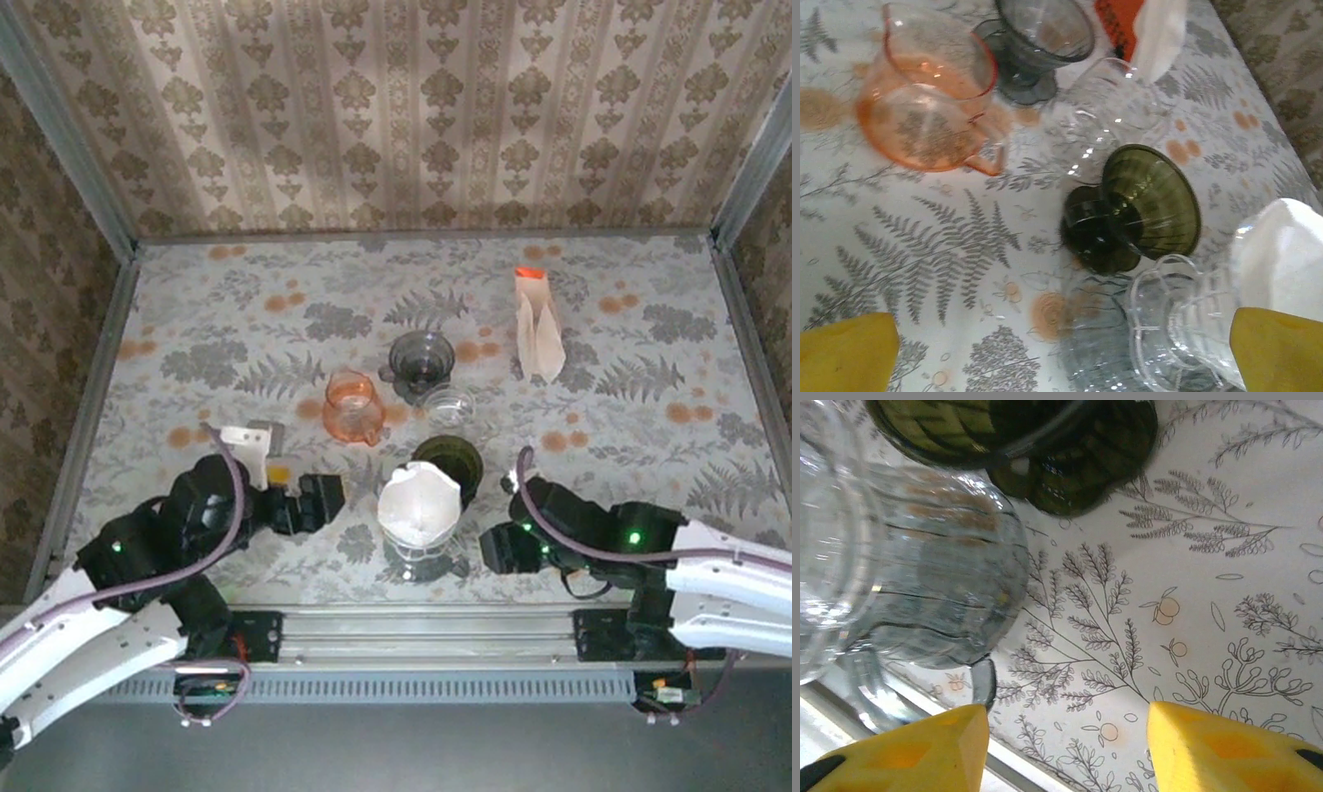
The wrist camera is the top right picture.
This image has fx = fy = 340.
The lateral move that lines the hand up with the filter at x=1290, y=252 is 9.8 cm to the right.
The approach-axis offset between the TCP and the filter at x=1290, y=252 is 5.2 cm.
